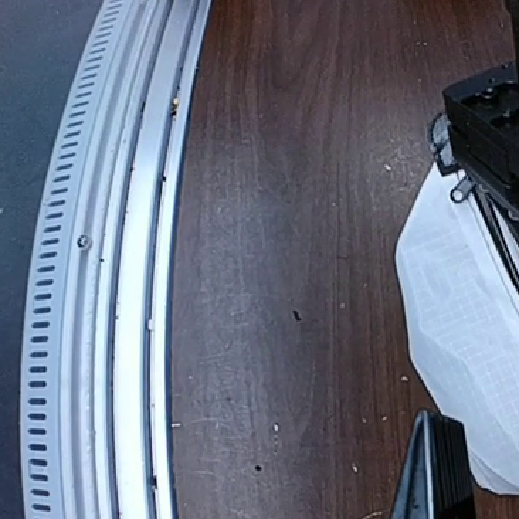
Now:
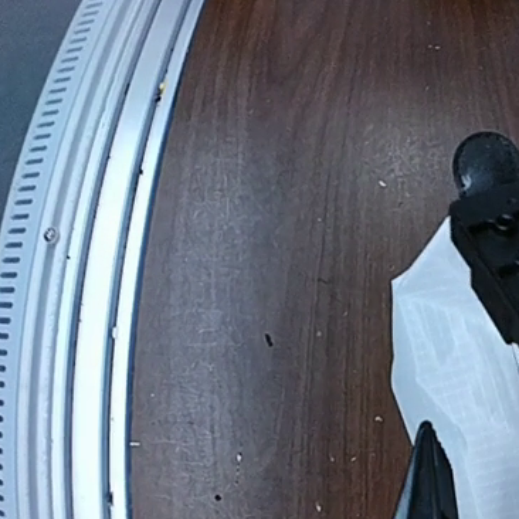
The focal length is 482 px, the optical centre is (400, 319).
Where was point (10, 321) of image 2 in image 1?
[49, 324]
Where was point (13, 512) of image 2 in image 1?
[59, 506]
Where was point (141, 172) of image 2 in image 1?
[164, 178]
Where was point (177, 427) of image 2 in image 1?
[216, 404]
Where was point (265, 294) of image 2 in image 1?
[290, 274]
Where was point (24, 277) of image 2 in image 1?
[60, 282]
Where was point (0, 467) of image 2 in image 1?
[45, 463]
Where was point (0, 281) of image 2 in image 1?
[37, 289]
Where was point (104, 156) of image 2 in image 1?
[128, 168]
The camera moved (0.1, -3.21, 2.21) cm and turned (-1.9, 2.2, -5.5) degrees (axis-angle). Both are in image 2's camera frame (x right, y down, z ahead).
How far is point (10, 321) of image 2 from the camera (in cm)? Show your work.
Match in image 1: (49, 324)
Lens distortion: too large to triangulate
Depth by eye ≈ 25.7 cm
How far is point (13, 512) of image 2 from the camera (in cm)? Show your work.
Match in image 1: (59, 506)
Lens distortion: too large to triangulate
Depth by eye ≈ 23.4 cm
